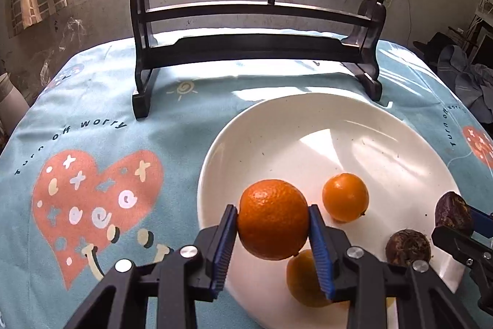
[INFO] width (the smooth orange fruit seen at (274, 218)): 0.036 m
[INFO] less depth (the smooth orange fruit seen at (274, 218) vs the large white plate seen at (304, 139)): The smooth orange fruit
